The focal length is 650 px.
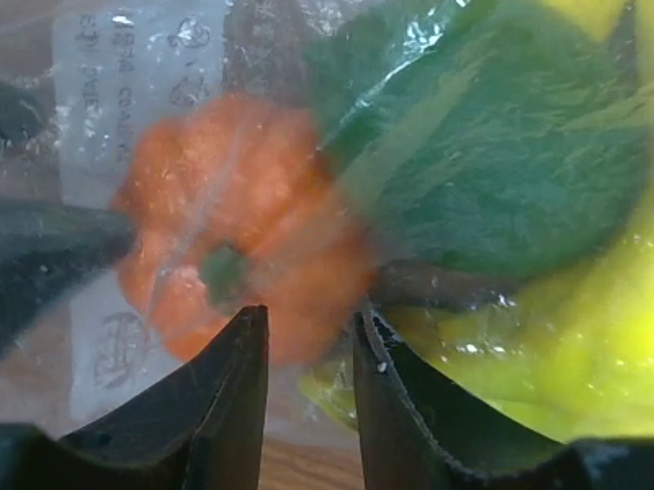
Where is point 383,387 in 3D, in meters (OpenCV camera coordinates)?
(0.008, 0.022, 0.097)

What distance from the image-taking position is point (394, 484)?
0.077 m

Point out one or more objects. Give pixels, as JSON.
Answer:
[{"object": "fake food", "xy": [497, 151]}]

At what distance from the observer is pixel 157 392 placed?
0.302 ft

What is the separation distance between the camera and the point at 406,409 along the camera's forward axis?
0.087m

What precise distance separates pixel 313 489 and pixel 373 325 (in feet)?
0.466

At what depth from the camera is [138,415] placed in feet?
0.271

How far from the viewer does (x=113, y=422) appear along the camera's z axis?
3.13 inches

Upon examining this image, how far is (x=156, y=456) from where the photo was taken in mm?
61

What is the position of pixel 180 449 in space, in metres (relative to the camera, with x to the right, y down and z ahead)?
(-0.015, 0.022, 0.067)

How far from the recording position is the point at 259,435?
123mm

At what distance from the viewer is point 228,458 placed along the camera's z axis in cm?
8.4
